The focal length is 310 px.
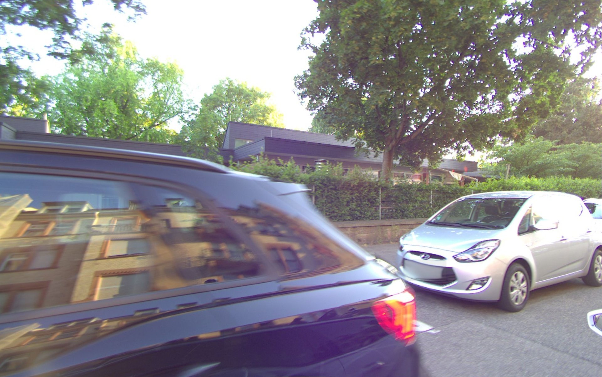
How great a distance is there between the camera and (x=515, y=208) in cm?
458

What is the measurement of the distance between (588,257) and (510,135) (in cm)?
992

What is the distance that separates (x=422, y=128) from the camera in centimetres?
1312

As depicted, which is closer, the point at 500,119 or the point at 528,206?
the point at 528,206

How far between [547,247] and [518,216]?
2.25ft

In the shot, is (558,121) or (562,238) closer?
(562,238)

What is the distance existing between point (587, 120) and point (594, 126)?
1.37m

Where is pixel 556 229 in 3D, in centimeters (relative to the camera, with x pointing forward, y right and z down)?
(483, 396, 58)

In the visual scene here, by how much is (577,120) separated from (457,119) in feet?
134

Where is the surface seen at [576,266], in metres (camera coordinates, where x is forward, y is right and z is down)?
(5.15, 4.55, 1.21)

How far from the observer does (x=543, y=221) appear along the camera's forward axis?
4390mm

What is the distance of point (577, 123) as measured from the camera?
3665 cm

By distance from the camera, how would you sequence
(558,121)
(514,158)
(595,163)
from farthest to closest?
(558,121)
(595,163)
(514,158)

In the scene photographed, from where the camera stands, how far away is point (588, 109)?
116 feet

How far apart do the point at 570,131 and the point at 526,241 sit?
40848mm

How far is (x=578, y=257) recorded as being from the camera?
5.14m

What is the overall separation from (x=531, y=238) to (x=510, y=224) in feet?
1.20

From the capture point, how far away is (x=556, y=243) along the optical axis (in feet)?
15.3

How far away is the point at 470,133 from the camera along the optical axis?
11193mm

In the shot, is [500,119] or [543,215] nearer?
[543,215]

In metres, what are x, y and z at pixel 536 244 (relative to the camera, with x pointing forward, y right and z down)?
(4.49, 3.39, 0.75)

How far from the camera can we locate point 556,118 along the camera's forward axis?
3418 cm

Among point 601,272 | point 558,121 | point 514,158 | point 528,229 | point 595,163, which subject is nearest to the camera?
point 528,229
